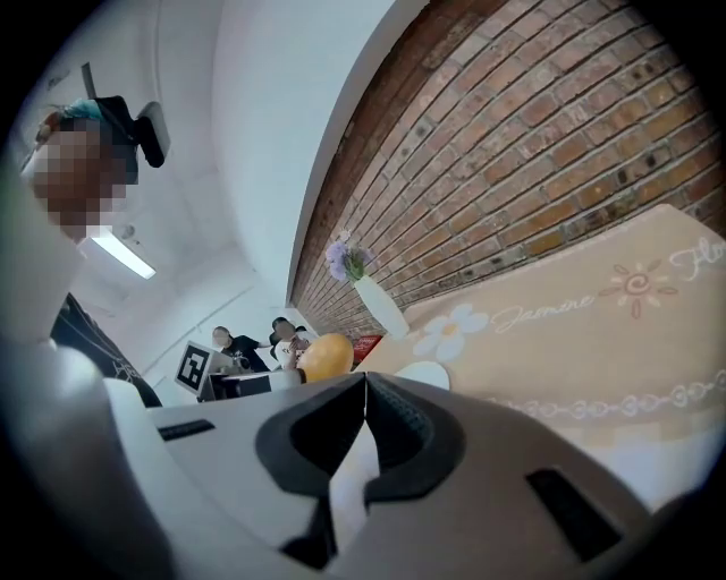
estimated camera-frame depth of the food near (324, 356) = 0.2 m
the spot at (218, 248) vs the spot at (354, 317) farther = the spot at (218, 248)
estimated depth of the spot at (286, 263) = 1.4 m
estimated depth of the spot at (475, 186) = 0.4 m
